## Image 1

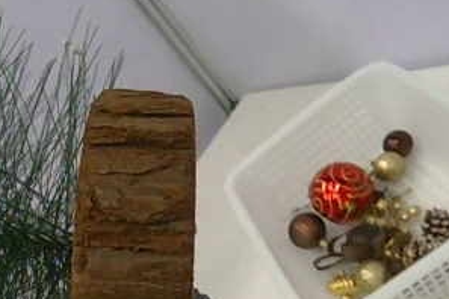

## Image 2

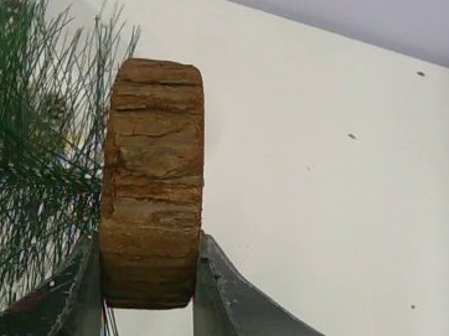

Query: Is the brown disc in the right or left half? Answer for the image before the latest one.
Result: Left
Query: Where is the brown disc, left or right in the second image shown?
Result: Left
